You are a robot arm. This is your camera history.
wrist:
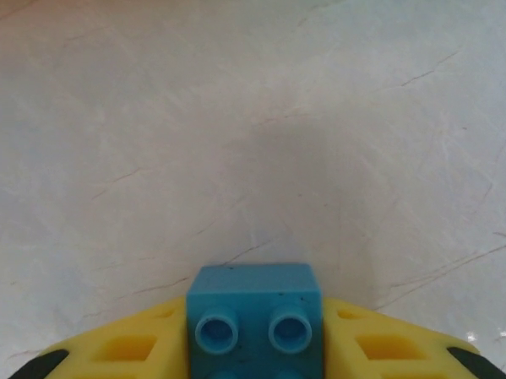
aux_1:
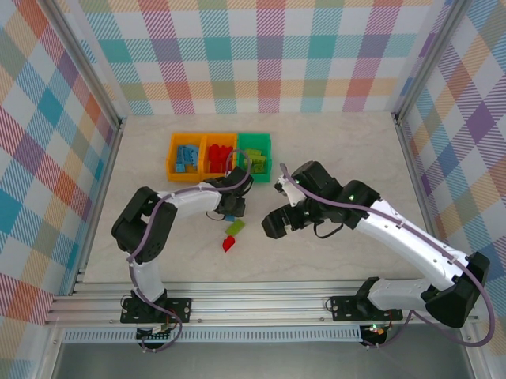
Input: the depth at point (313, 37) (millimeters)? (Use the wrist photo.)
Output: 91
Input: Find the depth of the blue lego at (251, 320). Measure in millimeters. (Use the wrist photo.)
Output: 76
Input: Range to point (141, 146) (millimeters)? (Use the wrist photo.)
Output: 96
